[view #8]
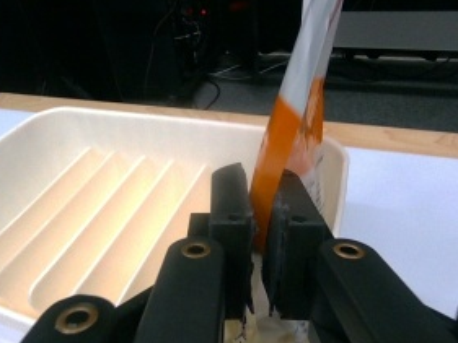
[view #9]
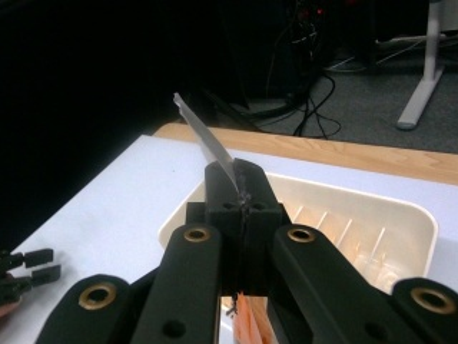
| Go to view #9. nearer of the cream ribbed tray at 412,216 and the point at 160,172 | cream ribbed tray at 412,216 |
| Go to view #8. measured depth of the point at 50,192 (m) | 0.246 |
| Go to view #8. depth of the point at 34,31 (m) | 1.317 |
